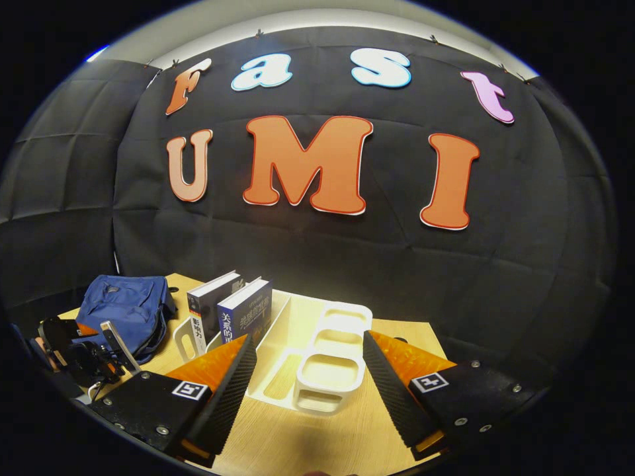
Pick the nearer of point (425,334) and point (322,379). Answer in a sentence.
Point (322,379) is in front.

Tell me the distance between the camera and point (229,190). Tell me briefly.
Approximately 24.7 inches.

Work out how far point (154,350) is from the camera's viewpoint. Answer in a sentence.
The camera is 13.4 inches from point (154,350).

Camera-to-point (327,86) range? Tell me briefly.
18.4 inches.

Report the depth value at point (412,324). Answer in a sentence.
It's roughly 24.5 inches from the lens.

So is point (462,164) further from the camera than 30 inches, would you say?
no

